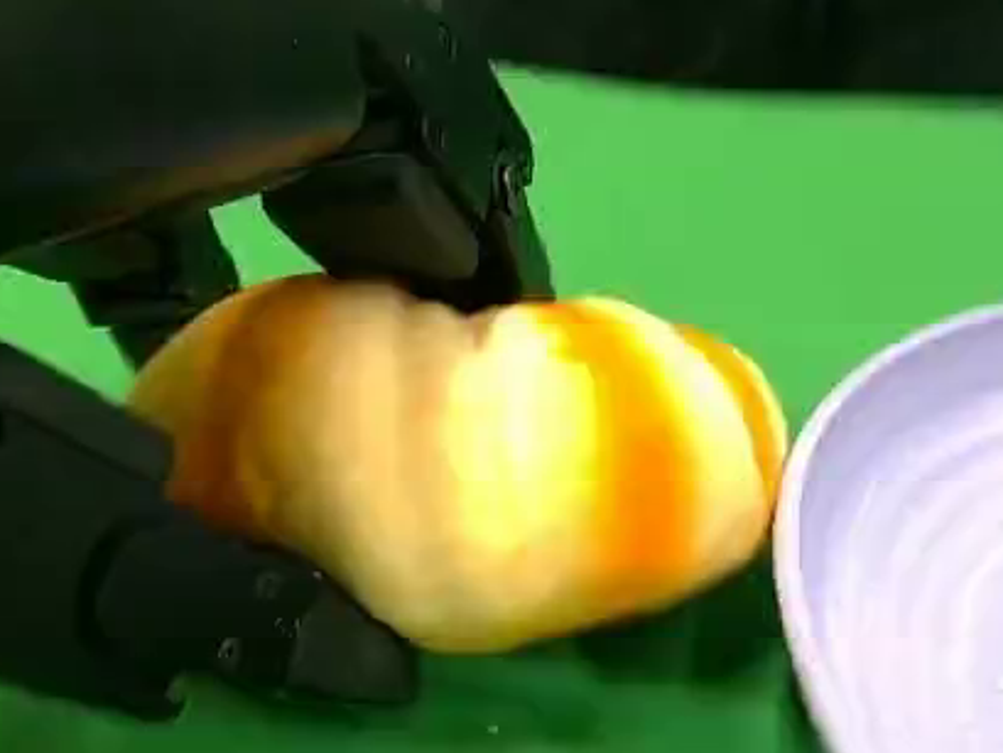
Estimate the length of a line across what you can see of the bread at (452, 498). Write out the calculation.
Physical size ≈ 4.4 cm
Edge pixels: (441, 652), (466, 314)
Size in the image = √((466 - 441)² + (652 - 314)²) = 339 px
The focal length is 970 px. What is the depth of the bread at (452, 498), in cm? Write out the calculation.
Depth = focal length × physical size / size in the image = 970 × 4.4 / 339 = 12.6 cm
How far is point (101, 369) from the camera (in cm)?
23.1
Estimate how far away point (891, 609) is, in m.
0.143
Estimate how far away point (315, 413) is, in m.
0.119
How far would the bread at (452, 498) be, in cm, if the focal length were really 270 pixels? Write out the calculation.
Depth = focal length × physical size / size in the image = 270 × 4.4 / 339 = 3.5 cm
